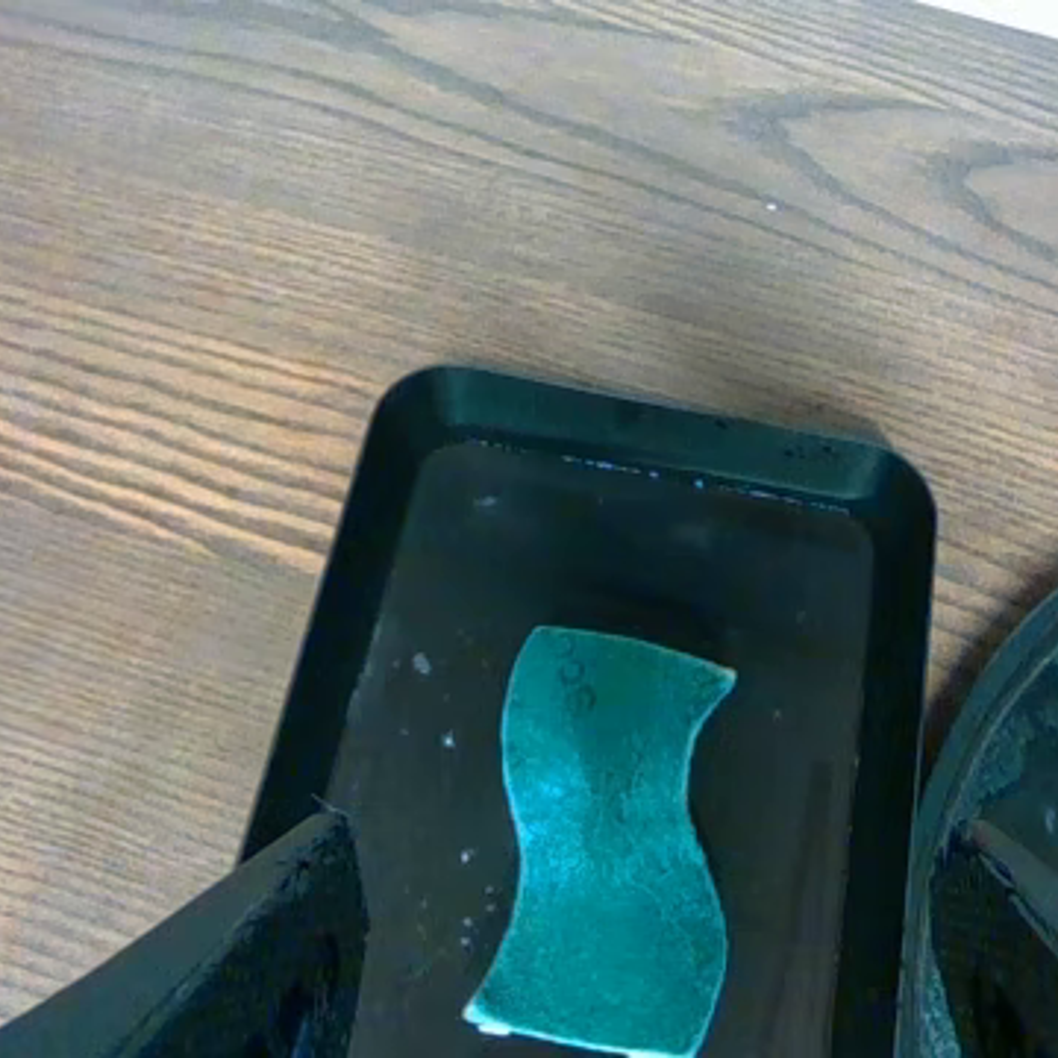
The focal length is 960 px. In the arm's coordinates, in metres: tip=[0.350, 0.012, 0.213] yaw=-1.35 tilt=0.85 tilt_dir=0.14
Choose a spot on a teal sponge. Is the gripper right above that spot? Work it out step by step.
Teal sponge: at (612, 839)
Where the gripper would land: (582, 899)
Offset right in the picture ≈ 0.008 m
Offset up in the picture ≈ 0.017 m
Picture right, in the arm's axes = (cos(yaw), sin(yaw)) = (cos(-1.35), sin(-1.35)) = (0.219, -0.976)
Picture up, in the arm's axes = (-sin(yaw), cos(yaw)) = (0.976, 0.219)
Move = offset right * picture right + offset up * picture up = 0.008 * (0.219, -0.976) + 0.017 * (0.976, 0.219) = (0.018, -0.004) m
New position = tip + move = (0.350, 0.012) + (0.018, -0.004) = (0.368, 0.008) m
Length of the move = sqrt(0.018^2 + (-0.004)^2) = 0.018 m
Lined up (within 0.02 m)? 0.018 < 0.02, so yes
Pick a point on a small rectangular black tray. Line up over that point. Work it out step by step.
Small rectangular black tray: at (436, 589)
Where the gripper would land: (582, 899)
Offset right in the picture ≈ -0.054 m
Offset up in the picture ≈ 0.099 m
Picture right, in the arm's axes = (cos(yaw), sin(yaw)) = (cos(-1.35), sin(-1.35)) = (0.219, -0.976)
Picture up, in the arm's axes = (-sin(yaw), cos(yaw)) = (0.976, 0.219)
Move = offset right * picture right + offset up * picture up = -0.054 * (0.219, -0.976) + 0.099 * (0.976, 0.219) = (0.085, 0.074) m
New position = tip + move = (0.350, 0.012) + (0.085, 0.074) = (0.435, 0.086) m
Length of the move = sqrt(0.085^2 + 0.074^2) = 0.113 m
Lined up already (within 0.02 m)? 0.113 >= 0.02, so no
